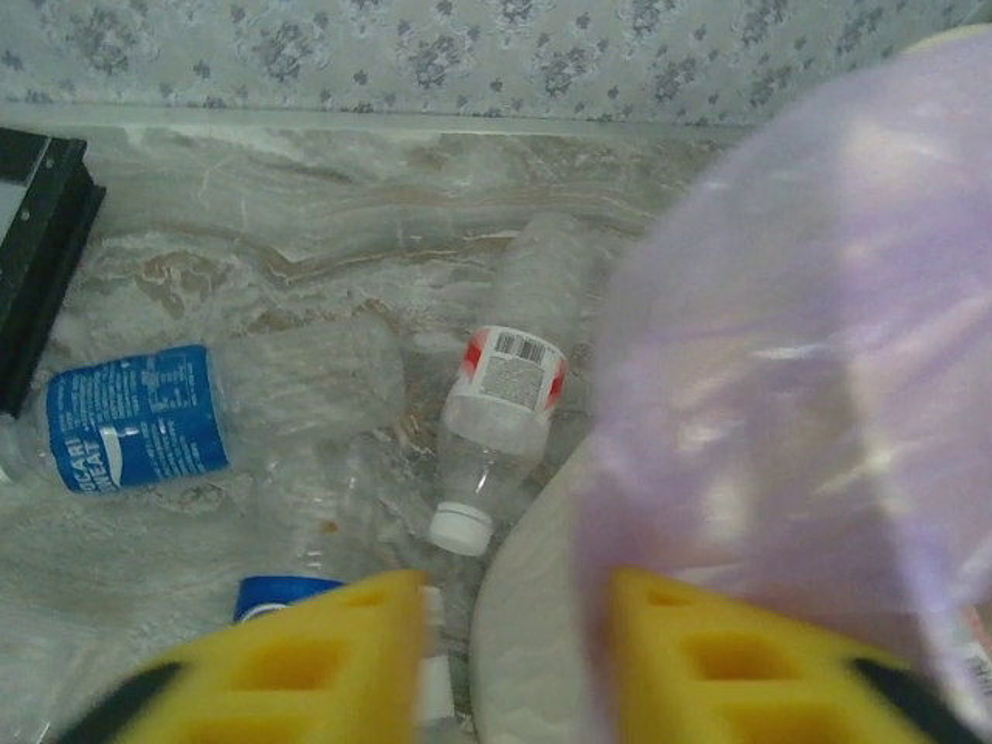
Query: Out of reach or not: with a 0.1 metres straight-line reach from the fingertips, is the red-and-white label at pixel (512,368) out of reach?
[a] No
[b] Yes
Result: [b]
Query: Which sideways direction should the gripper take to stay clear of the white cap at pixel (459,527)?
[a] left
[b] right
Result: [b]
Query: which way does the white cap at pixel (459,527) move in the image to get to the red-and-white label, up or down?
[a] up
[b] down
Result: [a]
